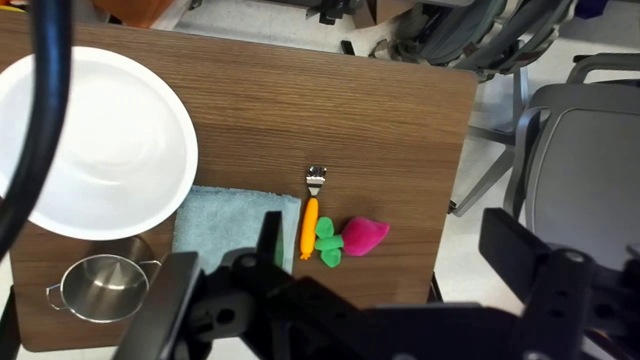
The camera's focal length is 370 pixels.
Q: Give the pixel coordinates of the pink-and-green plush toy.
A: (362, 236)
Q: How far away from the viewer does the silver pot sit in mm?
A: 495 mm.
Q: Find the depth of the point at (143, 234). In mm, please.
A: 493 mm.
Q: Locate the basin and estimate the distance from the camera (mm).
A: (115, 135), 439 mm
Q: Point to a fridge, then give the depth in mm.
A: I can't see the fridge here.
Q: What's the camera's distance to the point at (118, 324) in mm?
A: 532 mm.
